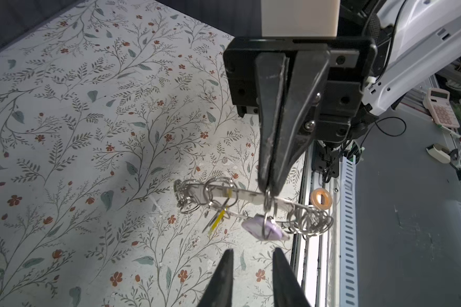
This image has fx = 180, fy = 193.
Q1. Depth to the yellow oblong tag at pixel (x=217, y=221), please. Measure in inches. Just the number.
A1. 13.0

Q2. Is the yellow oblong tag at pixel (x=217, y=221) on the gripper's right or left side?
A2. left

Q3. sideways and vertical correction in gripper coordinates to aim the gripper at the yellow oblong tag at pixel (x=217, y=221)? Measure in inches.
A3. 2.4 to the left and 6.3 down

